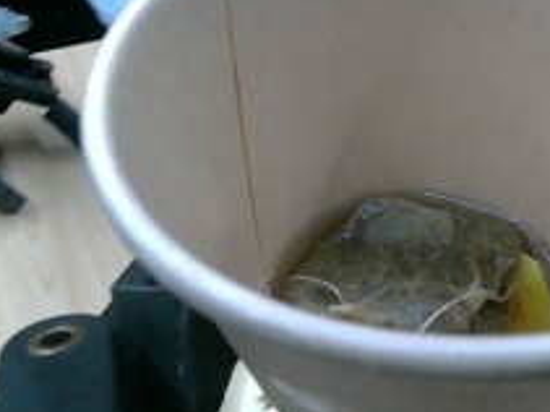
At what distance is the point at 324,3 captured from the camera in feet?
0.294

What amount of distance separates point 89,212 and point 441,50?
14.42 inches

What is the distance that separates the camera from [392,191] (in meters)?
0.141

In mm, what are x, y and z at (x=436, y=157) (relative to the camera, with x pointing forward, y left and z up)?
(129, -38, 11)

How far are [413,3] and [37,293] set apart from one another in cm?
34.0

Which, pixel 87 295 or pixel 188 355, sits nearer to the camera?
pixel 188 355

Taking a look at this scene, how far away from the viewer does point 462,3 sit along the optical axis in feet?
0.296

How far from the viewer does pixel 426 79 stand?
10.8cm

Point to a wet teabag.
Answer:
(413,256)

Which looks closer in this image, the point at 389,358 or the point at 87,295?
the point at 389,358

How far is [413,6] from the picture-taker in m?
0.092

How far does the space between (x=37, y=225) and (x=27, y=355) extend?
1.230 ft

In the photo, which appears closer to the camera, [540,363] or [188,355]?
[540,363]

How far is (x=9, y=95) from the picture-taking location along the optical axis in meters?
0.452

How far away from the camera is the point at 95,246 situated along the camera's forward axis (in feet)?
1.320

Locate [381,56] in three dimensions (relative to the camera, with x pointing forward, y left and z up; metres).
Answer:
(0.101, -0.020, 0.028)

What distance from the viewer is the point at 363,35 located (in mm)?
95

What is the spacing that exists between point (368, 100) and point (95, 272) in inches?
12.18
